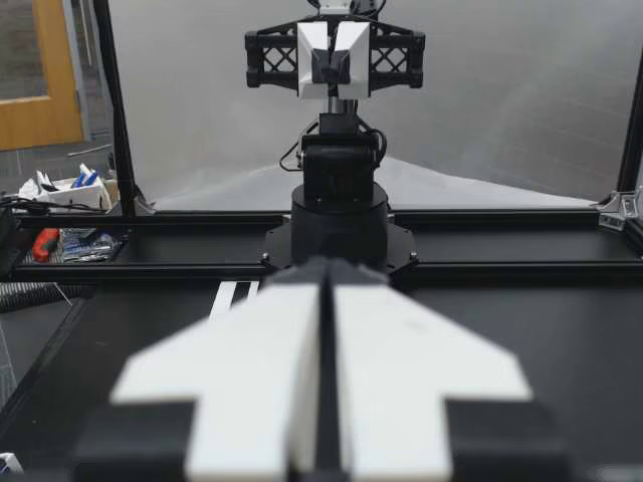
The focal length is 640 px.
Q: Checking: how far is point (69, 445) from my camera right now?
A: 52.5 cm
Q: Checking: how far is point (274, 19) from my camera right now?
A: 93.1 cm
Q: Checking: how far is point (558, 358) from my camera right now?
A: 62.0 cm
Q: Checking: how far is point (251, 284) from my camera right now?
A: 75.5 cm
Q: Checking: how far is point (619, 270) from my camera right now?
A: 75.9 cm
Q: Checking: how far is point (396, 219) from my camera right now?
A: 90.9 cm
